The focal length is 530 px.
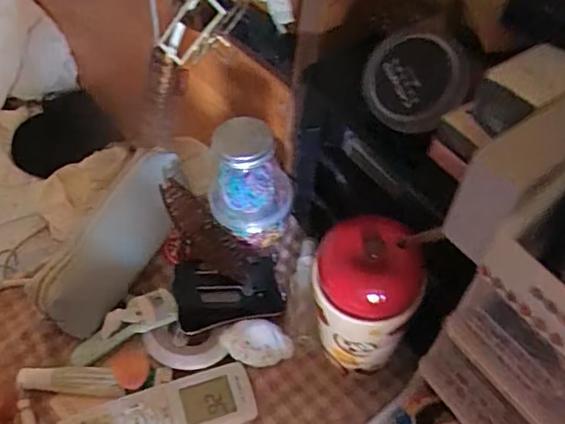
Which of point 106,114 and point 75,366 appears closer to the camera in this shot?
point 75,366

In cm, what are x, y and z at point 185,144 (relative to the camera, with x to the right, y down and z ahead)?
(-12.1, -8.3, 65.4)

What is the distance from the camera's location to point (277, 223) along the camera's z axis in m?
0.529

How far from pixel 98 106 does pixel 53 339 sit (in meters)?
0.746

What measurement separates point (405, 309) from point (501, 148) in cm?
13.2

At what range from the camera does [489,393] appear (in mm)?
347

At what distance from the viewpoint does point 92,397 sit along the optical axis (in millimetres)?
466

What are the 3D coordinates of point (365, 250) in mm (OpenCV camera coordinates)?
(58, 27, 368)

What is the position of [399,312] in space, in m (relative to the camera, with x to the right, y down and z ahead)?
(0.081, 0.070, 0.366)

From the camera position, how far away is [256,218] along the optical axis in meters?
0.517

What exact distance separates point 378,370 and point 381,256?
15.6 centimetres

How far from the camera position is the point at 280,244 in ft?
1.837

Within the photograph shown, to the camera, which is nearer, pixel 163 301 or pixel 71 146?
pixel 163 301

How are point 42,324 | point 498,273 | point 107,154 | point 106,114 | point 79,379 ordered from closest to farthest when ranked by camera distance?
point 498,273, point 79,379, point 42,324, point 107,154, point 106,114

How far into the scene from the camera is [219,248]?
535 mm

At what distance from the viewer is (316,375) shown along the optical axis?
47.7 centimetres

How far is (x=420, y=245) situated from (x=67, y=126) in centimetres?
99.8

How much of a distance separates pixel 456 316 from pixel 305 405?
17.8cm

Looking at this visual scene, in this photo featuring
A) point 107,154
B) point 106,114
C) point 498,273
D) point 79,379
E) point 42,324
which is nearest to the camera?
point 498,273

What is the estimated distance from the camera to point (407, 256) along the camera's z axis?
1.187 ft

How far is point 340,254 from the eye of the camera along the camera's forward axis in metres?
0.379

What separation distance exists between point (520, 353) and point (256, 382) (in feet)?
0.807

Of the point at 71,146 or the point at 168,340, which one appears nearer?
the point at 168,340
